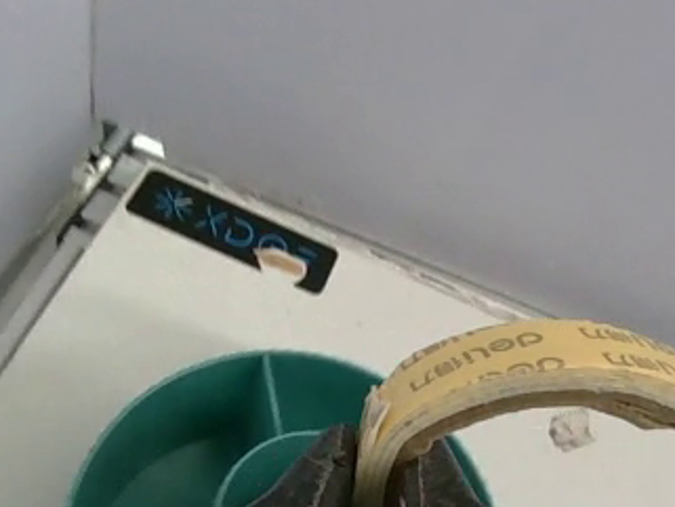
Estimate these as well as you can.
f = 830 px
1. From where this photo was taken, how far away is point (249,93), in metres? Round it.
Around 0.44m.
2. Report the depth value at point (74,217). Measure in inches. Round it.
Its depth is about 18in.
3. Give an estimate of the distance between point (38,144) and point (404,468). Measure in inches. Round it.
Close to 14in.
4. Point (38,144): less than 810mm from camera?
Yes.
